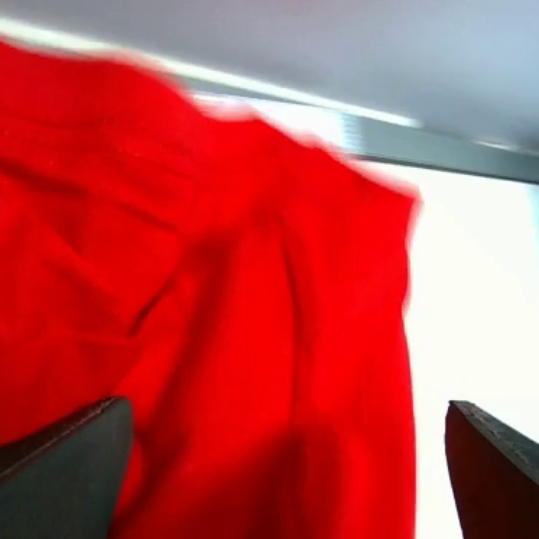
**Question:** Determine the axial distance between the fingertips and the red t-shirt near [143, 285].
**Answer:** 3.9cm forward.

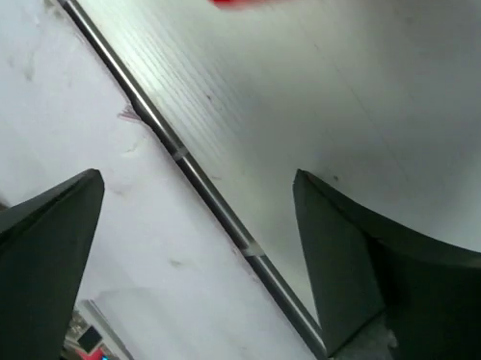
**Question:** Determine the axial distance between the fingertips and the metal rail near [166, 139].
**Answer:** 3.8cm forward.

